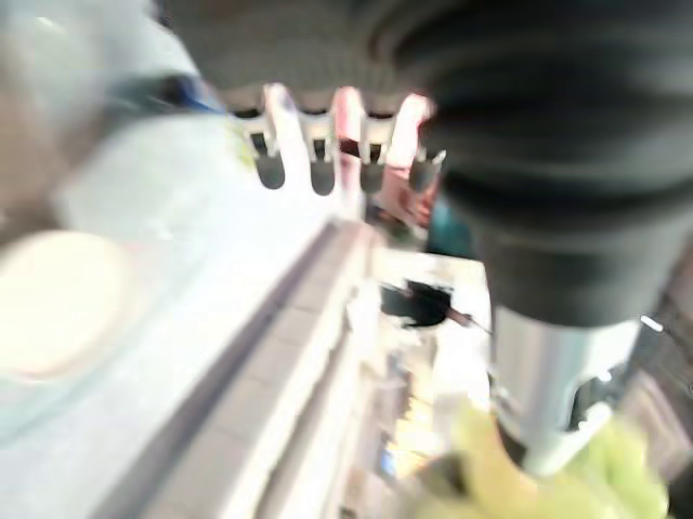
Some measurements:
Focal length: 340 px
In this picture, how far from the camera is the surface at <364, 85>? -> 7.1cm
In this picture, how far from the camera is the surface at <249, 34>? -> 6.7cm
In this picture, how far from the camera is the surface at <494, 386>? -> 9.0cm
In this picture, how far from the camera is the surface at <577, 70>? -> 3.7cm
In this picture, how far from the camera is the surface at <578, 367>? -> 6.5cm
In this picture, how far from the camera is the surface at <491, 134>? -> 4.8cm
Please report the distance between the lens and the surface at <315, 154>. -> 17.0cm
How far does the surface at <578, 367> sit from the surface at <491, 134>? -> 4.8cm
